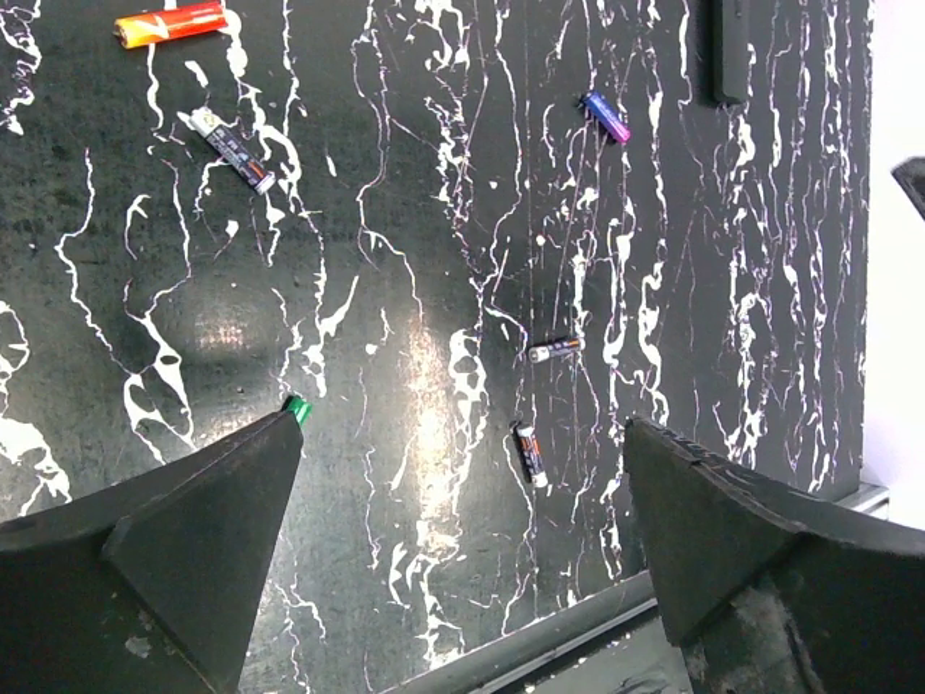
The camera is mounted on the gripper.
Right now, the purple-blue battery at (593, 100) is 12.0 inches from the gripper tips.
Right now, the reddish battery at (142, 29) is 8.4 inches from the gripper tips.
